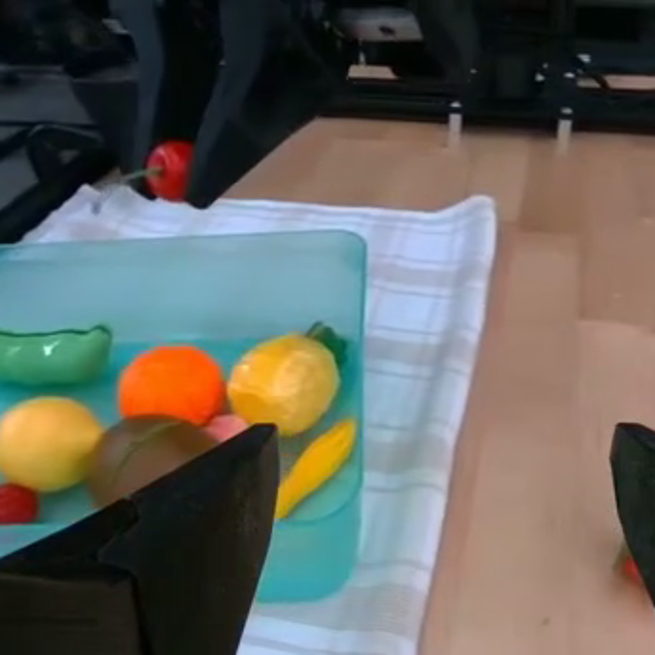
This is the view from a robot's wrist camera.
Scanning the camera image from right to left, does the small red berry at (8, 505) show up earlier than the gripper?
No.
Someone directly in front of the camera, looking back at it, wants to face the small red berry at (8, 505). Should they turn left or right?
Right.
